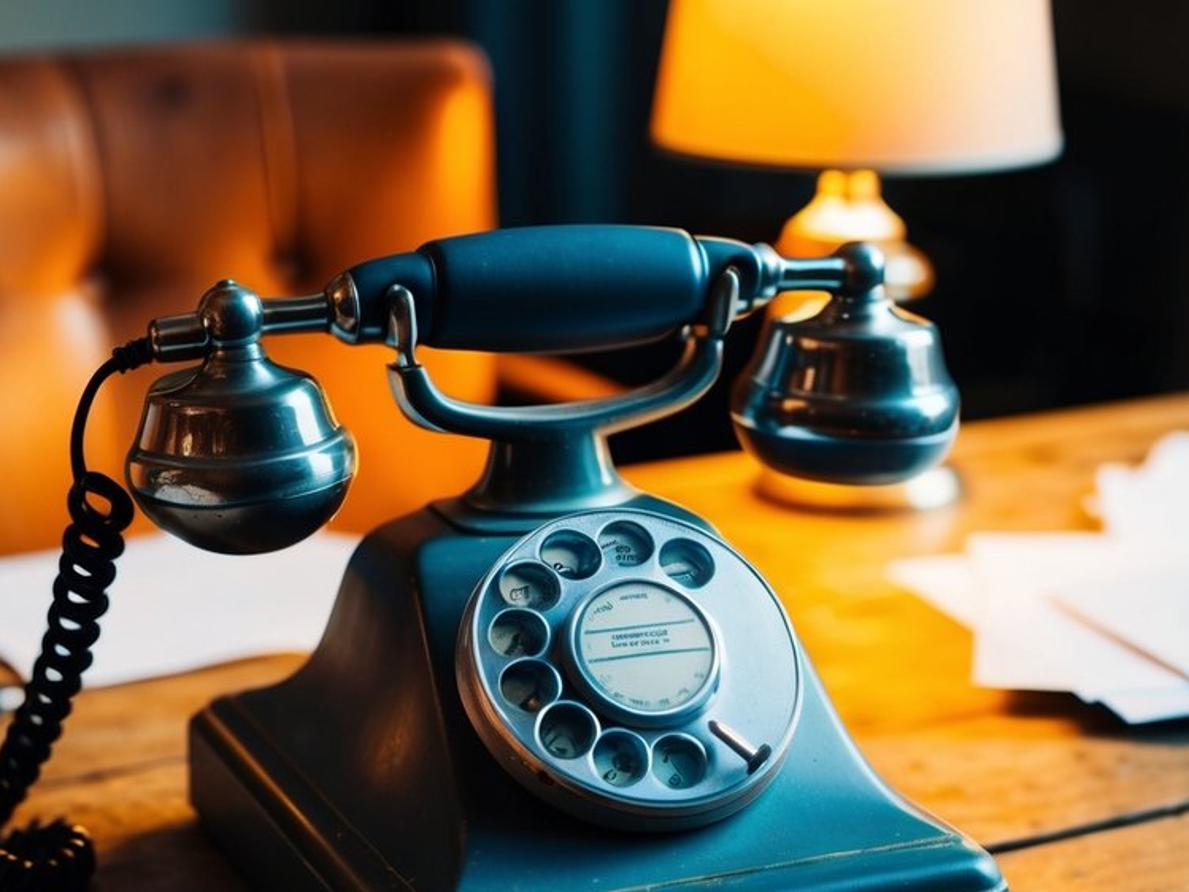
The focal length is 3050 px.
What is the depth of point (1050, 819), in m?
0.994
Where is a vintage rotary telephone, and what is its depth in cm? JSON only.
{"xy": [531, 665], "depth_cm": 85.5}
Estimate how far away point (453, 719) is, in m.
0.857
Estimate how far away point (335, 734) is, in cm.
90.5
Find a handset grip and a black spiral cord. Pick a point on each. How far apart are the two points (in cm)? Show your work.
Handset grip: at (548, 288), depth ≈ 87.5 cm
Black spiral cord: at (51, 694), depth ≈ 94.5 cm
Offset across the image ≈ 19.3 cm
Depth offset = 94.5 - 87.5 = 7.0 cm
Distance = sqrt(offset across the image^2 + depth offset^2) = sqrt(19.3^2 + 7.0^2) = 20.5 cm
